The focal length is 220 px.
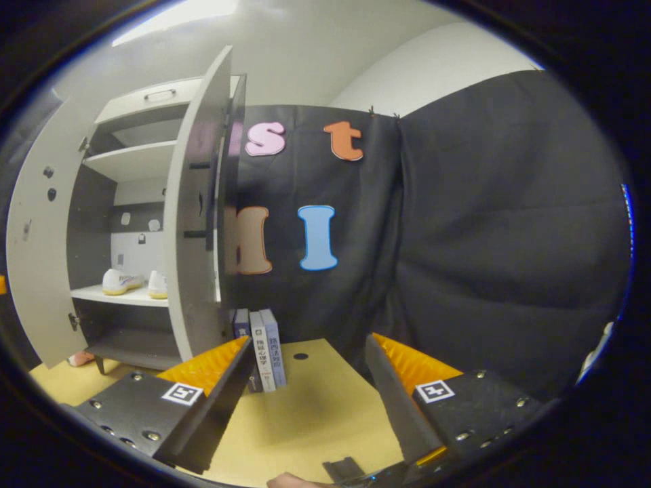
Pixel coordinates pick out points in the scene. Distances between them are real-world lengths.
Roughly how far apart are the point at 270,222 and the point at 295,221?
4.23 inches

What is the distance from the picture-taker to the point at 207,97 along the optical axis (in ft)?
0.742

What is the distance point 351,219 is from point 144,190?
0.891 metres

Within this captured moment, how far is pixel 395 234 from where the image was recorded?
1048mm

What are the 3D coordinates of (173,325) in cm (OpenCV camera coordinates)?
(-16.9, 10.4, 18.4)

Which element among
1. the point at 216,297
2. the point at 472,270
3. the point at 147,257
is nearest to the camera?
the point at 216,297

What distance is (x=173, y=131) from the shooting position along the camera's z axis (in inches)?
20.86

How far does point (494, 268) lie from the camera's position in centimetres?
60.1

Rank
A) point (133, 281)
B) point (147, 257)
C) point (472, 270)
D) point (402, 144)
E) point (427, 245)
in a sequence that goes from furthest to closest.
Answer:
point (402, 144), point (427, 245), point (472, 270), point (147, 257), point (133, 281)

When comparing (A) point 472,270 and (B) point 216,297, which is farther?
(A) point 472,270

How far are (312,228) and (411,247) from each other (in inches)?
18.96

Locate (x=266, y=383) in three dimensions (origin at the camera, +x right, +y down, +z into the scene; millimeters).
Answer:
(-160, 453, 488)

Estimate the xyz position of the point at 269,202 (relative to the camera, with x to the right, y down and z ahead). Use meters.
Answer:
(-0.237, -0.204, 0.893)

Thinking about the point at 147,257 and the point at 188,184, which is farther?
the point at 147,257

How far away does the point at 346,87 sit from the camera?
1.709m

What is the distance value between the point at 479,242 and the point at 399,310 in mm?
583

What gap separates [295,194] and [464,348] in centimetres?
104.2

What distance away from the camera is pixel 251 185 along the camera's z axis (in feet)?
2.864

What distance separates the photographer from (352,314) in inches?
39.47

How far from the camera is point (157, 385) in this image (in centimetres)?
5.4

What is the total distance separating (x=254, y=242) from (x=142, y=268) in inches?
18.94

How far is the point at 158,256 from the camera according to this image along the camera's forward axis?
60.2cm

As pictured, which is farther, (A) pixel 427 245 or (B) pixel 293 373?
(A) pixel 427 245
